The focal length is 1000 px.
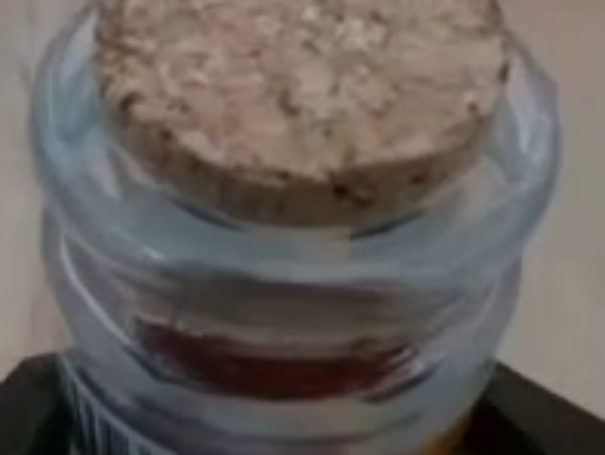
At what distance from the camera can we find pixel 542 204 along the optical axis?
0.221 ft

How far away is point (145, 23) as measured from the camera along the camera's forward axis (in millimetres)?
66

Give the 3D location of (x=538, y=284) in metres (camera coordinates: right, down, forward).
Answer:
(0.040, 0.010, 0.178)

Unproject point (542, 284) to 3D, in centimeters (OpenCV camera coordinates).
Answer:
(4.0, 1.0, 17.8)

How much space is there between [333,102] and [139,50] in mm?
13

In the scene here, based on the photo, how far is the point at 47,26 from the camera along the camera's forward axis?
21.4 centimetres

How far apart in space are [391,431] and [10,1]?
176 millimetres

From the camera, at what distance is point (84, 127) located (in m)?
0.07

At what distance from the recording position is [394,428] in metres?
0.07

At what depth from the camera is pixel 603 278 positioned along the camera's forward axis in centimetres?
18.0

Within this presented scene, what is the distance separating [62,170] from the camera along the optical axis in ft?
0.21

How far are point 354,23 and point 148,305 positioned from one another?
0.02m

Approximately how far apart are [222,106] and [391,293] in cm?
1.6

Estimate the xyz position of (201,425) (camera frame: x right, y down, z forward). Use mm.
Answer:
(-7, 14, 70)

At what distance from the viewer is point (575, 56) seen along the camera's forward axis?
0.22m

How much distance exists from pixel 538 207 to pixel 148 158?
0.03 meters

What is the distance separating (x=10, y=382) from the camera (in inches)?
3.73
